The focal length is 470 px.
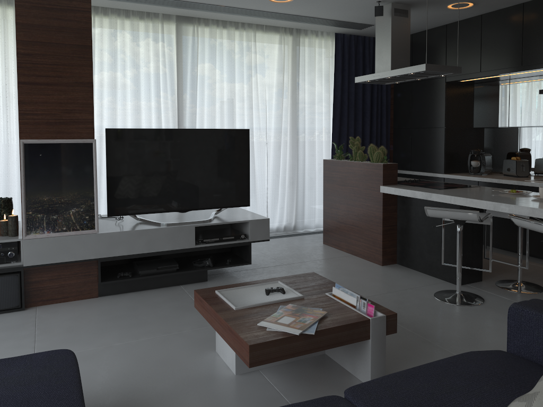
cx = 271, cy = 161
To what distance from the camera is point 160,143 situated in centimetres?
387

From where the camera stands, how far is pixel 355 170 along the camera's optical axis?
4.74 metres

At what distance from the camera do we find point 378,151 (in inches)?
176

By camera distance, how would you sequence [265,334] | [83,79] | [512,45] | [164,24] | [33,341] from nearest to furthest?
1. [265,334]
2. [33,341]
3. [83,79]
4. [512,45]
5. [164,24]

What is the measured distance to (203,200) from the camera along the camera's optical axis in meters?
4.05

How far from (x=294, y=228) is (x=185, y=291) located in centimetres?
253

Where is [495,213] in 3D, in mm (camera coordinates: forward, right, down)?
(3738, 1788, 416)

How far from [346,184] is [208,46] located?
2246 millimetres

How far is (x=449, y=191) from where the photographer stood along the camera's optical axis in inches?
153

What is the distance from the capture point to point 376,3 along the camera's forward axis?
472 centimetres

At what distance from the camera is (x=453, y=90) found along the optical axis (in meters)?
5.67

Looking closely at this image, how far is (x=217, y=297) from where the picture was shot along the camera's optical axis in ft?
8.41

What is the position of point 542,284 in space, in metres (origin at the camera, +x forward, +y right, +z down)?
(3.85, 2.23, 1.01)

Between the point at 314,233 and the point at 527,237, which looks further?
the point at 314,233

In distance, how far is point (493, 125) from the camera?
5.58 metres

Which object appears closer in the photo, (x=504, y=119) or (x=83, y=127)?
(x=83, y=127)

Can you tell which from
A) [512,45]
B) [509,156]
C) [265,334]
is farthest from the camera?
[509,156]

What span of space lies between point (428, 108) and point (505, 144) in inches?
39.4

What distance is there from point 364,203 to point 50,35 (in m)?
3.10

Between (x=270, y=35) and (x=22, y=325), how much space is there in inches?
160

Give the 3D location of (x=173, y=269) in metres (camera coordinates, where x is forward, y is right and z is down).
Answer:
(3.77, -0.79, 0.87)

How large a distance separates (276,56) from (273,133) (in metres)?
0.95

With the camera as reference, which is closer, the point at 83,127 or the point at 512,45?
the point at 83,127
